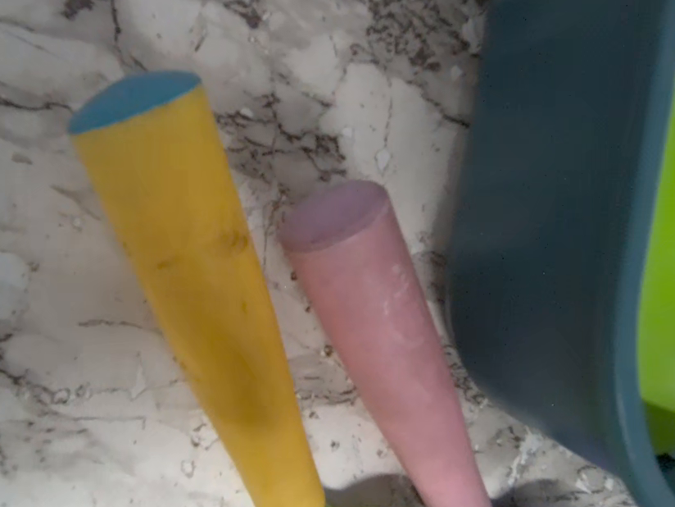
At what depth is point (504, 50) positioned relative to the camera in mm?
151

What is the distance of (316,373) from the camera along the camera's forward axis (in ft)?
0.490

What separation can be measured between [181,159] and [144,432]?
0.226 feet

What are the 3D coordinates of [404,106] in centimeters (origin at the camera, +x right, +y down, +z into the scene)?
(1.8, -3.8, 15.7)

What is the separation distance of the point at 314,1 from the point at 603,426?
0.364 feet

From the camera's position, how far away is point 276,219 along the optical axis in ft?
0.462

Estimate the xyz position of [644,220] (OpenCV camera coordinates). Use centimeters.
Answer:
(5.3, -0.5, 10.4)

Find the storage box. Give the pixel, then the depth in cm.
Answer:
(569,134), 12.3 cm

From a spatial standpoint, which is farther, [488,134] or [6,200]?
[488,134]

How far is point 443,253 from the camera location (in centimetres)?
16.7

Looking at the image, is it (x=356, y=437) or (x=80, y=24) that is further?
(x=356, y=437)

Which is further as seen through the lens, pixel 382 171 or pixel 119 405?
pixel 382 171

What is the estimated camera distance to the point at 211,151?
0.096 meters

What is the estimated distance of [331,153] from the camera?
0.482 feet

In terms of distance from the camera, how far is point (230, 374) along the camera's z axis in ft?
0.355

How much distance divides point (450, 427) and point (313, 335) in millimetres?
40

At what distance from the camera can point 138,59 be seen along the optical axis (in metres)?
0.121

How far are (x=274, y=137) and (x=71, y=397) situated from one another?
0.076 m
